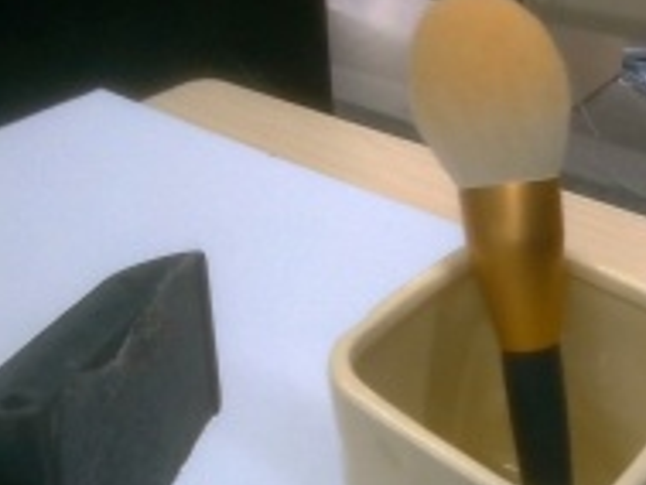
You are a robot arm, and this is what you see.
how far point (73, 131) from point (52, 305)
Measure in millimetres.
I get 194 millimetres.
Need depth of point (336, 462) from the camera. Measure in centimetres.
It's about 28.3 centimetres away.
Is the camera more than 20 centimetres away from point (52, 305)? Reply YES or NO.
YES
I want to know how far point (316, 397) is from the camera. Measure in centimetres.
Roughly 31.1 centimetres.
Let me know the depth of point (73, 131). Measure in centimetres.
I'd say 54.0 centimetres.
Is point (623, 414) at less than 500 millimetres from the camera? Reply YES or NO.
YES
